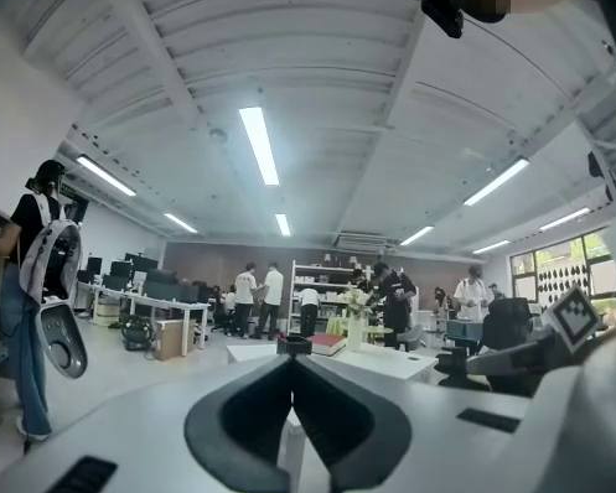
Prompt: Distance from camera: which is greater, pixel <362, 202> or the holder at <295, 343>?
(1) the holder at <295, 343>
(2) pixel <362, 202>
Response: (2) pixel <362, 202>

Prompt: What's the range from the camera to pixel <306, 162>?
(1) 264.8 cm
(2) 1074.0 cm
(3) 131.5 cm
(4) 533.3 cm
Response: (1) 264.8 cm

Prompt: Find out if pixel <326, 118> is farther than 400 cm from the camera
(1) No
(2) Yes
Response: (1) No

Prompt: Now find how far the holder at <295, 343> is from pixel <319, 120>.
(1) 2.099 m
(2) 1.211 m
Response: (1) 2.099 m

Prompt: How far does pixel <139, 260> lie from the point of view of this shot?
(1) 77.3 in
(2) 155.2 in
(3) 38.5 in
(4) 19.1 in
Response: (2) 155.2 in

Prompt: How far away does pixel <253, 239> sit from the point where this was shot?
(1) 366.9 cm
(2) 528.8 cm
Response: (2) 528.8 cm

